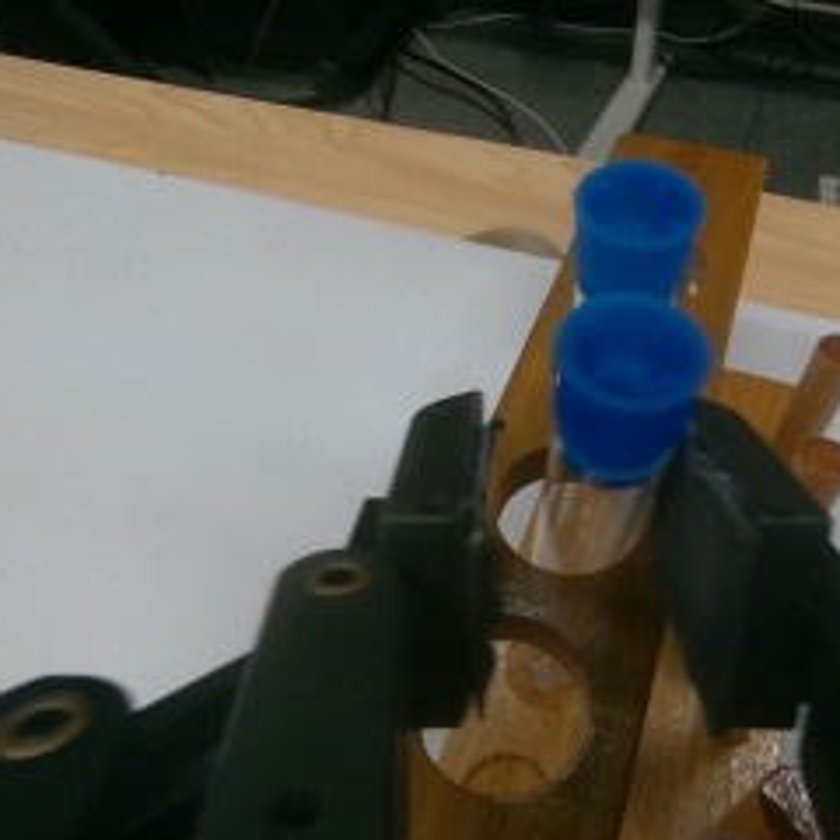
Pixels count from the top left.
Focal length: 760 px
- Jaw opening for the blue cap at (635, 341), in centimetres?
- Somewhere near 1.2 cm.
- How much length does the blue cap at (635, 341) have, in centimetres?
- That's around 1.8 cm.
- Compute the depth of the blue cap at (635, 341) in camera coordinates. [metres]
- 0.069 m.
